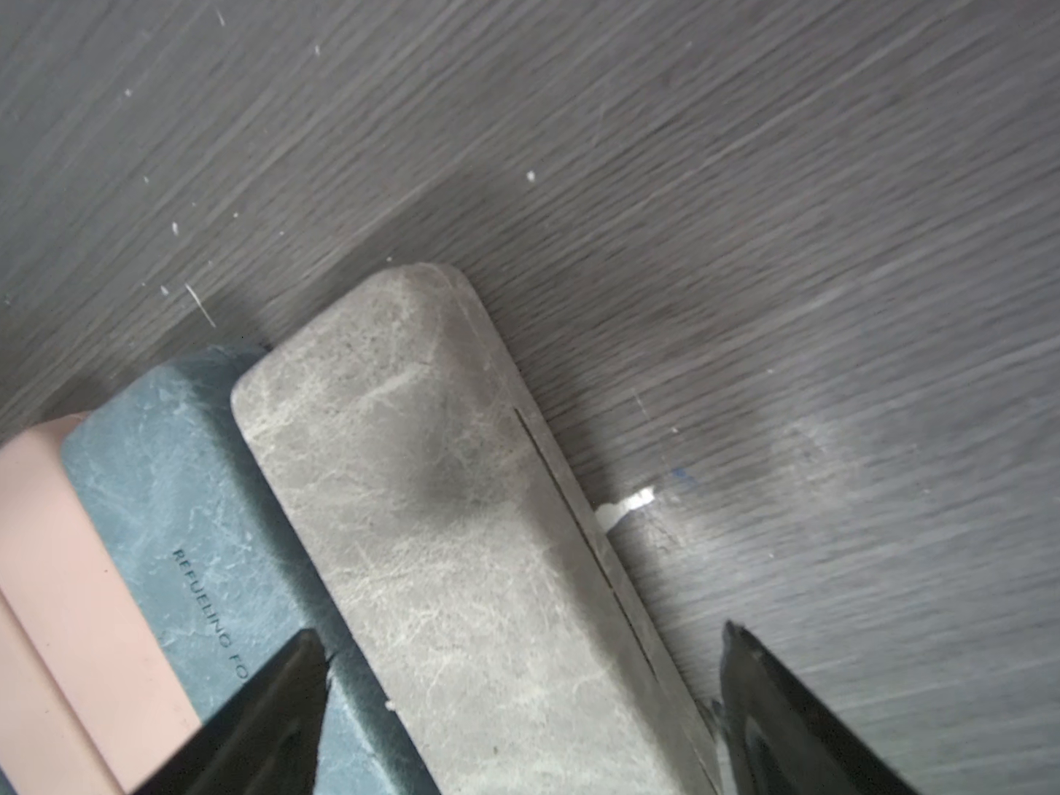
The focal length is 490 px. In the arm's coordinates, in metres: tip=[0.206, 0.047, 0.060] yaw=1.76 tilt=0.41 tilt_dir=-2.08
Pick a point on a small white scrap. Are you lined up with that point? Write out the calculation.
Small white scrap: pixel (609, 512)
Going straight down, the gripper lands at: (565, 592)
Gap right in the image ≈ 0.004 m
Gap up in the image ≈ 0.003 m
Image right, in the arm's axes = (cos(yaw), sin(yaw)) = (cos(1.76), sin(1.76)) = (-0.188, 0.982)
Image up, in the arm's axes = (-sin(yaw), cos(yaw)) = (-0.982, -0.188)
Move = gap right × image right + gap up × image up = 0.004 × (-0.188, 0.982) + 0.003 × (-0.982, -0.188) = (-0.004, 0.003) m
Goal = tip + move = (0.206, 0.047) + (-0.004, 0.003) = (0.202, 0.050) m
Distance to move = √((-0.004)² + 0.003²) = 0.005 m
Lined up (within 0.02 m)? 0.005 < 0.02, so yes
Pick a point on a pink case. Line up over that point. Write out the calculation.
Pink case: pixel (25, 519)
Going straight down, the gripper lands at: (565, 592)
Gap right in the image ≈ -0.193 m
Gap up in the image ≈ -0.014 m, after correcting for the viewing angle (in raw pixels, the point is above the landing spot)
Image right, in the arm's axes = (cos(yaw), sin(yaw)) = (cos(1.76), sin(1.76)) = (-0.188, 0.982)
Image up, in the arm's axes = (-sin(yaw), cos(yaw)) = (-0.982, -0.188)
Move = gap right × image right + gap up × image up = -0.193 × (-0.188, 0.982) + (-0.014) × (-0.982, -0.188) = (0.050, -0.187) m
Goal = tip + move = (0.206, 0.047) + (0.050, -0.187) = (0.256, -0.140) m
Distance to move = √(0.050² + (-0.187)²) = 0.194 m
Lined up already (within 0.02 m)? 0.194 ≥ 0.02, so no
